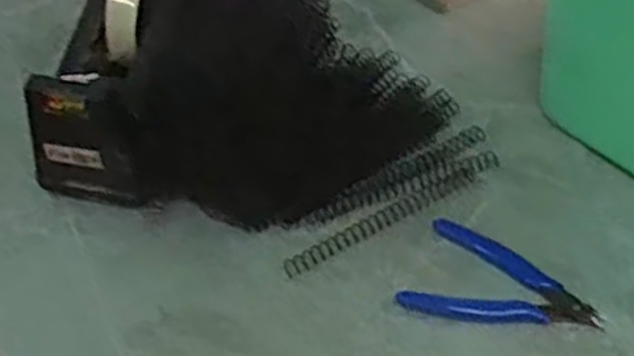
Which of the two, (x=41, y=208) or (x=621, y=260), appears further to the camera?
(x=41, y=208)

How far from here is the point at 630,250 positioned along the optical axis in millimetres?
581

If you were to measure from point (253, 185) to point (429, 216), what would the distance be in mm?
132

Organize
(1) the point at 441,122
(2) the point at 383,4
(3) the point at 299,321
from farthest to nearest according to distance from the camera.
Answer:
(2) the point at 383,4
(1) the point at 441,122
(3) the point at 299,321

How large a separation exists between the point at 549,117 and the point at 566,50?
2.39 inches

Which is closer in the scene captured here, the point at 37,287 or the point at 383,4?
the point at 37,287

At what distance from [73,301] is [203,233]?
0.311 feet

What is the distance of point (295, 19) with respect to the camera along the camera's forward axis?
2.224 ft

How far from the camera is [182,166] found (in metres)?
0.639

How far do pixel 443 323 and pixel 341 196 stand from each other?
129 mm

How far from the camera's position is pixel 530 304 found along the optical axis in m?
0.548

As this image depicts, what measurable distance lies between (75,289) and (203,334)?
10.5 centimetres

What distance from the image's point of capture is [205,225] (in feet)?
2.047

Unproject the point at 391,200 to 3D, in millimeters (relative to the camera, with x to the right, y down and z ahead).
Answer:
(52, 16, 619)

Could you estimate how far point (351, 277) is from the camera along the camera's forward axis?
57.5 cm

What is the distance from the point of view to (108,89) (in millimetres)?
605

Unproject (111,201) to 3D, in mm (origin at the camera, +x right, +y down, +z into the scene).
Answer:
(-146, 17, 652)

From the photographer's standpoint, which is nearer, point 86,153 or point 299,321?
point 299,321

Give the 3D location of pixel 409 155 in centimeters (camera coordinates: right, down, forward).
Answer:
(6.9, -1.7, 65.7)

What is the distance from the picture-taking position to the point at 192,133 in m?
0.633

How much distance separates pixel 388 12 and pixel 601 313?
0.390 metres

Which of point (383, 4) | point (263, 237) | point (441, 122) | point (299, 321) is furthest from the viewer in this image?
point (383, 4)

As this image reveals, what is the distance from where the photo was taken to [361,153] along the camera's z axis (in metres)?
0.673
